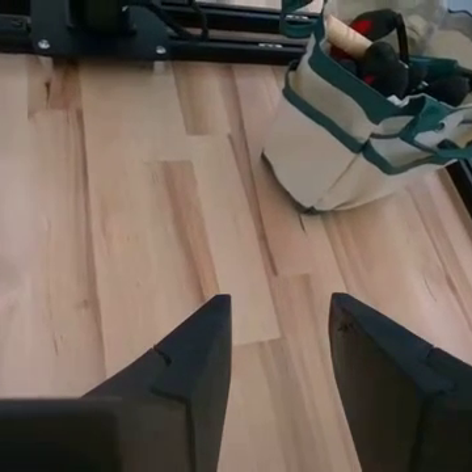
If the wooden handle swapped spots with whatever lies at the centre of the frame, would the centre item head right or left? right
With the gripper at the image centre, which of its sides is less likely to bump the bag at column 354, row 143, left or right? left
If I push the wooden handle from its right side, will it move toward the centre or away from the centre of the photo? toward the centre
